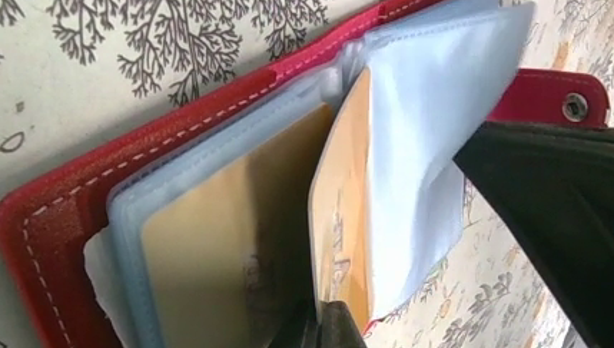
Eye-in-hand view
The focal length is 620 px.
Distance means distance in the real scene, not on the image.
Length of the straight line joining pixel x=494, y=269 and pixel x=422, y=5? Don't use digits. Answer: Nineteen centimetres.
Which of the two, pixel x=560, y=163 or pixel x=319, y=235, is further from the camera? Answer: Pixel x=560, y=163.
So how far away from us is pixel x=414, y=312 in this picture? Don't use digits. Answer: Twenty-four centimetres.
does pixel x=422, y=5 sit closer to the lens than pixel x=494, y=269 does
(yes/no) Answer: Yes.
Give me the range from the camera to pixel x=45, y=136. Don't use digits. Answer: Nine centimetres.
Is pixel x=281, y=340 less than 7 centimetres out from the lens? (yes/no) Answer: No.
